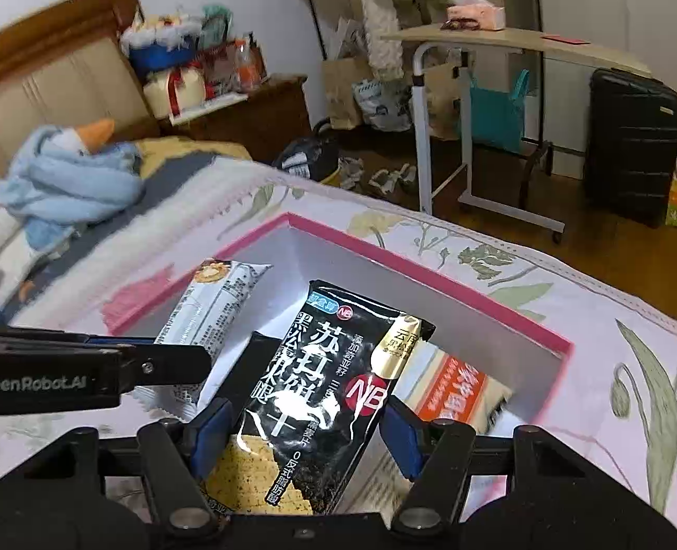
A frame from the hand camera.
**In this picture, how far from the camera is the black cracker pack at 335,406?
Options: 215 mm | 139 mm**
139 mm

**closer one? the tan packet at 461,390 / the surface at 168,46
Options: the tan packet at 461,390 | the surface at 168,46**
the tan packet at 461,390

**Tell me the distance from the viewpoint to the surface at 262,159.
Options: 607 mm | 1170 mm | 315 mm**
1170 mm

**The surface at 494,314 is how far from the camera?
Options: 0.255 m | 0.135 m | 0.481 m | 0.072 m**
0.255 m

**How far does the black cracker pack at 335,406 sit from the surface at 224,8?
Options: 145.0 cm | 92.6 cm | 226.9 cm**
145.0 cm

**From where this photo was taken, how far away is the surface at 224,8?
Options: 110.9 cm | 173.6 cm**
110.9 cm

